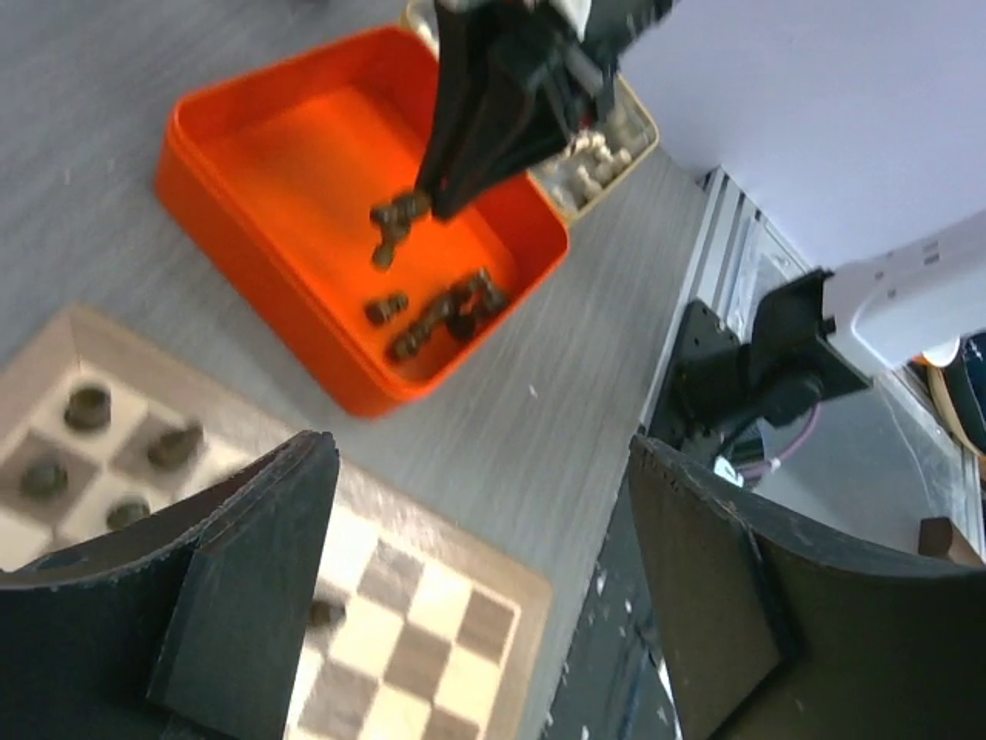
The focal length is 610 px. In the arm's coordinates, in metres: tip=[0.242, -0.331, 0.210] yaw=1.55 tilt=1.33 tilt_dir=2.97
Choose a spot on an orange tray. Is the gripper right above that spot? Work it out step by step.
Orange tray: at (279, 154)
Spot straight below the gripper: (273, 541)
Gap right in the image ≈ -0.031 m
Gap up in the image ≈ 0.222 m
Image right, in the arm's axes = (cos(yaw), sin(yaw)) = (cos(1.55), sin(1.55)) = (0.021, 1.000)
Image up, in the arm's axes = (-sin(yaw), cos(yaw)) = (-1.000, 0.021)
Move = gap right × image right + gap up × image up = -0.031 × (0.021, 1.000) + 0.222 × (-1.000, 0.021) = (-0.223, -0.026) m
Goal = tip + move = (0.242, -0.331) + (-0.223, -0.026) = (0.019, -0.357) m
Distance to move = √((-0.223)² + (-0.026)²) = 0.225 m
Lined up (within 0.02 m)? 0.225 ≥ 0.02, so no
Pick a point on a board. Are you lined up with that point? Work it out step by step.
Board: at (429, 655)
Spot straight below the gripper: (273, 541)
Gap right in the image ≈ 0.076 m
Gap up in the image ≈ -0.052 m
Image right, in the arm's axes = (cos(yaw), sin(yaw)) = (cos(1.55), sin(1.55)) = (0.021, 1.000)
Image up, in the arm's axes = (-sin(yaw), cos(yaw)) = (-1.000, 0.021)
Move = gap right × image right + gap up × image up = 0.076 × (0.021, 1.000) + (-0.052) × (-1.000, 0.021) = (0.054, 0.075) m
Goal = tip + move = (0.242, -0.331) + (0.054, 0.075) = (0.296, -0.256) m
Distance to move = √(0.054² + 0.075²) = 0.092 m
Lined up (within 0.02 m)? 0.092 ≥ 0.02, so no
